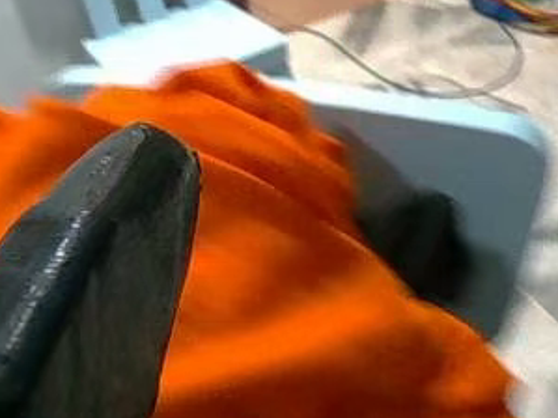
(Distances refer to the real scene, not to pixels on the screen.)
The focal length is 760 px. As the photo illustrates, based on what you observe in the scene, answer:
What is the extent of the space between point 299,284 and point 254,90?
93 millimetres

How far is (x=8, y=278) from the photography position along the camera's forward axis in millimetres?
68

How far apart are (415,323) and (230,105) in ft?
0.394

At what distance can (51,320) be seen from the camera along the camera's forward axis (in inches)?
2.59

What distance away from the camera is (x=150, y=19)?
4.817 ft

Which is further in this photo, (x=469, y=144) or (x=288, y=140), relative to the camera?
(x=469, y=144)

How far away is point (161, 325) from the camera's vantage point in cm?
9.7

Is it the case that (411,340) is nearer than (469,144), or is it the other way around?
(411,340)

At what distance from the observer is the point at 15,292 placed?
0.220 ft

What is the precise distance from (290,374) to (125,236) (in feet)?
0.640

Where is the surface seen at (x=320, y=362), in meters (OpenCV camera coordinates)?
(0.015, 0.054, 0.274)

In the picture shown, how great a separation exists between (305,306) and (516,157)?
0.755 feet

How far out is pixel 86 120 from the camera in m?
0.280

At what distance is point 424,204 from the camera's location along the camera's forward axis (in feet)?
1.367

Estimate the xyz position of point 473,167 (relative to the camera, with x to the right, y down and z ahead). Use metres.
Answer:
(0.123, -0.026, 0.470)

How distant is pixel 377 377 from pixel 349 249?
52 millimetres

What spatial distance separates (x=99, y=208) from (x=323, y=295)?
223 mm

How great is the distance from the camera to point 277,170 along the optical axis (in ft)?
0.964

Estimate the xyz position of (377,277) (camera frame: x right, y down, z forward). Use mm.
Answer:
(42, 28, 321)

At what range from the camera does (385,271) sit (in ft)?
1.088
